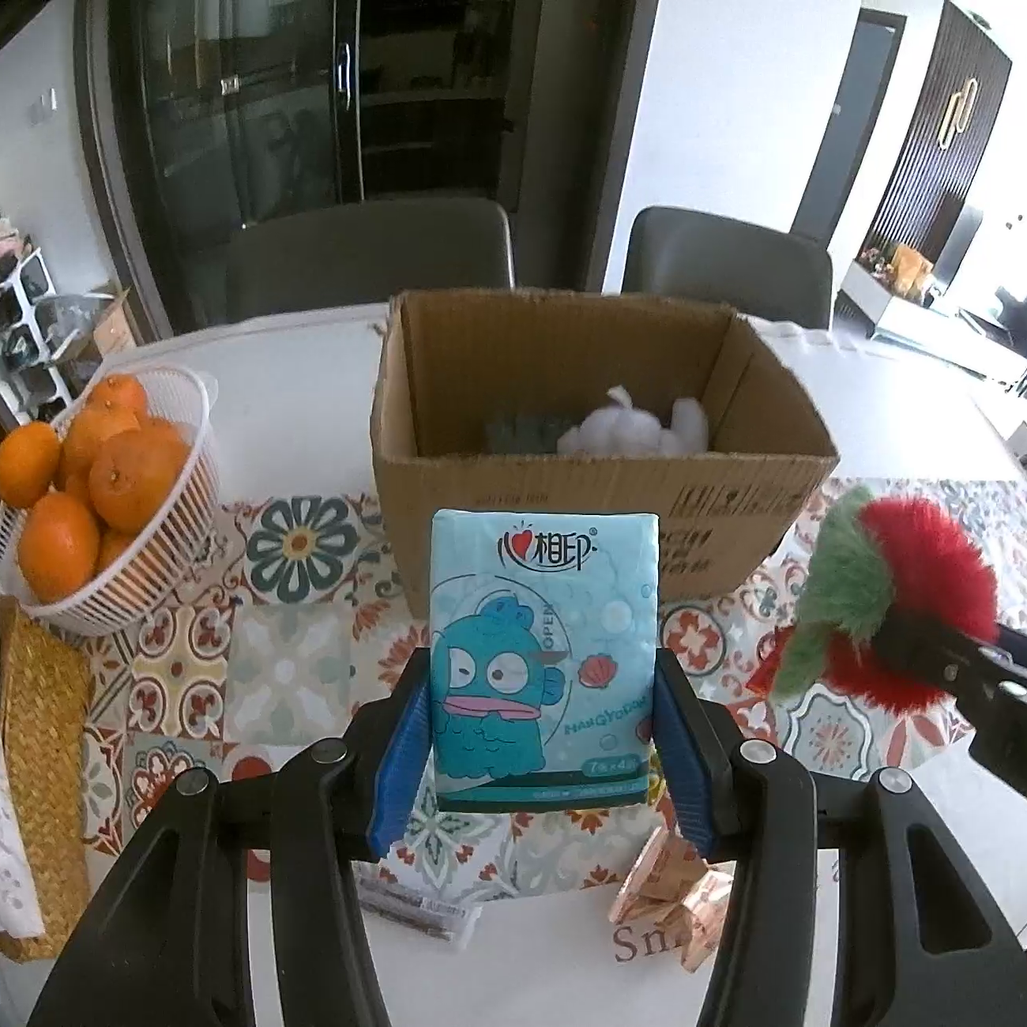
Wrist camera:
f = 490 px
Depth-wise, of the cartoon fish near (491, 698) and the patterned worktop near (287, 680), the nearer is the cartoon fish.
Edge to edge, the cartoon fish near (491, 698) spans 1.1 in.
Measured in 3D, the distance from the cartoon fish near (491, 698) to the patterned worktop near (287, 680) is 9.7 in.
